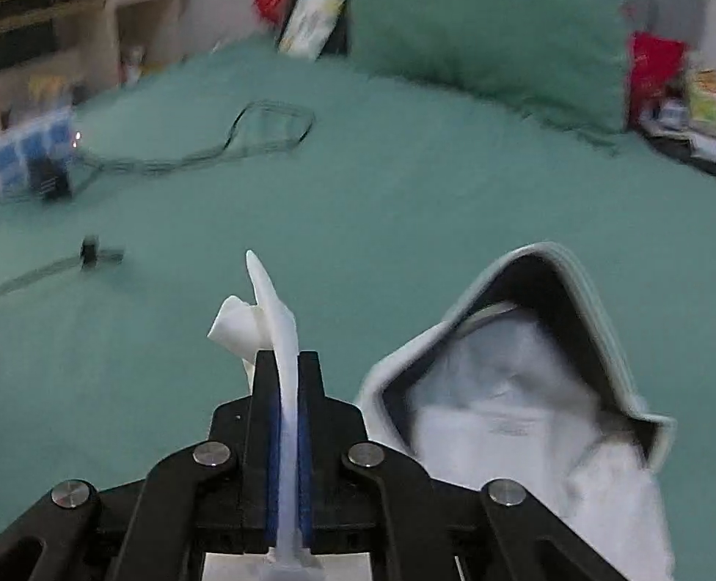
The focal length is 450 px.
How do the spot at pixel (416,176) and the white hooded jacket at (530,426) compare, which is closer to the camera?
white hooded jacket at (530,426)
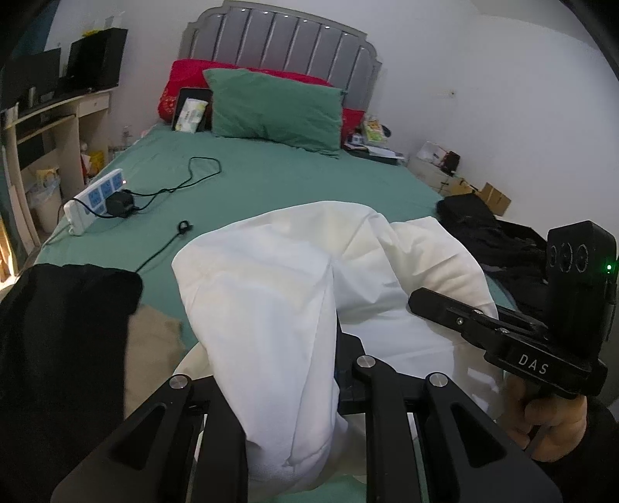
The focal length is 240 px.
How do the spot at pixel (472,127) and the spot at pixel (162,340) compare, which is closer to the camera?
spot at pixel (162,340)
